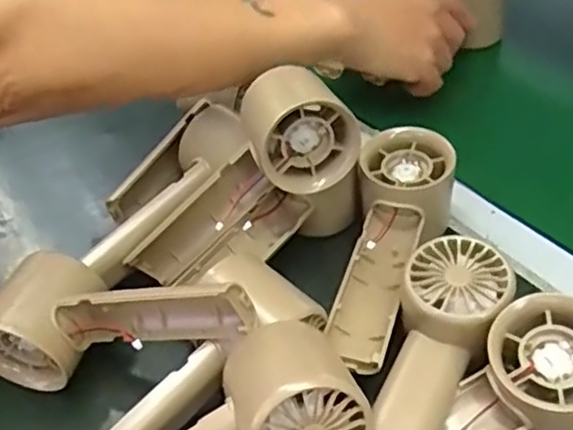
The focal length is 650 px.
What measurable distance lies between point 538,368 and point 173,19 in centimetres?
25.5

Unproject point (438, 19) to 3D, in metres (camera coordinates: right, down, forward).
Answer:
(0.112, -0.144, 0.477)

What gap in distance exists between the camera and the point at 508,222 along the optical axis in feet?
1.39

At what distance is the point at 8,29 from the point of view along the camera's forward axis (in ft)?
1.16

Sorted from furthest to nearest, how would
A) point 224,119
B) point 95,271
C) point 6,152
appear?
1. point 6,152
2. point 224,119
3. point 95,271

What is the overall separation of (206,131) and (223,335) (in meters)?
0.16

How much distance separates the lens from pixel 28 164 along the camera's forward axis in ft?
1.76

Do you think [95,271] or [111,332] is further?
[95,271]

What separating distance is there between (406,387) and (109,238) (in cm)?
19.7

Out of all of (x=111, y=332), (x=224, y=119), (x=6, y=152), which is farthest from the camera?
(x=6, y=152)

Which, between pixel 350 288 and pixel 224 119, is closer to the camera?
pixel 350 288

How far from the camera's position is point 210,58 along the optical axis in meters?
0.39

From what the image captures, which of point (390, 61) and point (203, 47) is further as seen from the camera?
point (390, 61)

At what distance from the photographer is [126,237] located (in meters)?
0.40

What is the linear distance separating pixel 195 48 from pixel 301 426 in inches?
8.69

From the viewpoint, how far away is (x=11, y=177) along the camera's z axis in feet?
1.76

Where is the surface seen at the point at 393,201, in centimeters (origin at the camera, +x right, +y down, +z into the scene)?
(6.3, -0.8, 38.3)

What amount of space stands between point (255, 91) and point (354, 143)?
0.07 metres

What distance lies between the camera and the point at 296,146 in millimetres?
368

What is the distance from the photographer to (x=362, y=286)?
1.201 feet

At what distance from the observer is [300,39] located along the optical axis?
1.372 feet

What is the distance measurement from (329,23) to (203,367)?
232 mm

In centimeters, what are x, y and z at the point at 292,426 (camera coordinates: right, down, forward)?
(0.2, 8.8, 27.1)
